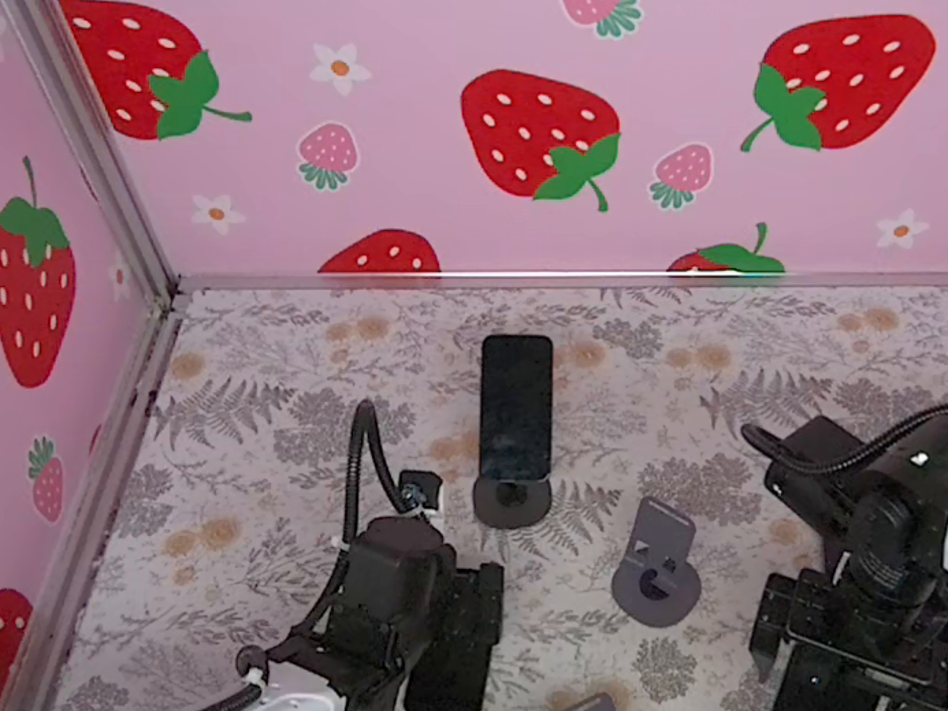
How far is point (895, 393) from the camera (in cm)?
112.5
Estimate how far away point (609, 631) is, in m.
0.947
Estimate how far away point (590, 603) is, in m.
0.966
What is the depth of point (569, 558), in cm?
99.3
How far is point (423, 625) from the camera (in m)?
0.774
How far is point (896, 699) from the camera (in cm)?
68.1
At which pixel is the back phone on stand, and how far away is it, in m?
(516, 372), 0.991 m
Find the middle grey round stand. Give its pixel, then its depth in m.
(657, 583), 0.914 m
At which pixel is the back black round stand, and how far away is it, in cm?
(499, 501), 103.3 cm
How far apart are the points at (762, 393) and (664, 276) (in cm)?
23.7
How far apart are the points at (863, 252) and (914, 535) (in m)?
0.740
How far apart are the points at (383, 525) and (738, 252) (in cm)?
66.6
